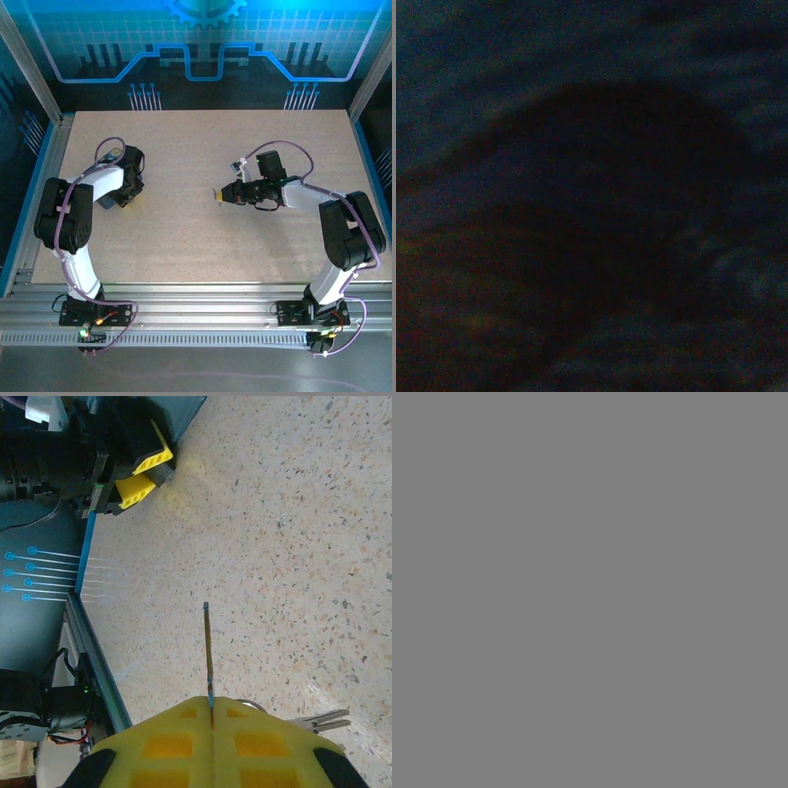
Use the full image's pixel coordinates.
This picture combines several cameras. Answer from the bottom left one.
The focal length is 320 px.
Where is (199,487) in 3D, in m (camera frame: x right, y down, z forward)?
(0.004, -0.098, 0.301)

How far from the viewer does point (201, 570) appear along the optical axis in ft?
0.941

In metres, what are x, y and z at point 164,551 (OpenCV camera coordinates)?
(-0.034, -0.044, 0.352)

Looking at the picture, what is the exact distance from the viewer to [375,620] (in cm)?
15.2

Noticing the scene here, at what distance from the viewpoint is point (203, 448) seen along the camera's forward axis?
0.989 ft

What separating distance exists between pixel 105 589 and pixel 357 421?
429 mm

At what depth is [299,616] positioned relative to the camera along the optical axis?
0.629 feet

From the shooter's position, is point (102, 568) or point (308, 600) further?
point (102, 568)

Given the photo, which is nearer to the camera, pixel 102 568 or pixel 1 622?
pixel 102 568

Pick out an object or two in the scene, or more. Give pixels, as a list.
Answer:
- spare keys (320,722)
- key (208,641)

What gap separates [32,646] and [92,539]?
341mm

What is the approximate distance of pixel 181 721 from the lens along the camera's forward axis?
2.96 inches

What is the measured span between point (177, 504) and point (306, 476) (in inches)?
6.55

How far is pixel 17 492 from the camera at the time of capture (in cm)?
25.8

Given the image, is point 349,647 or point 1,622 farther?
point 1,622

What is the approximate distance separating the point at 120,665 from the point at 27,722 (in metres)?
0.142

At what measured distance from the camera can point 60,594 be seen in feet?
2.451

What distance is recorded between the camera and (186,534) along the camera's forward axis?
31.5 centimetres
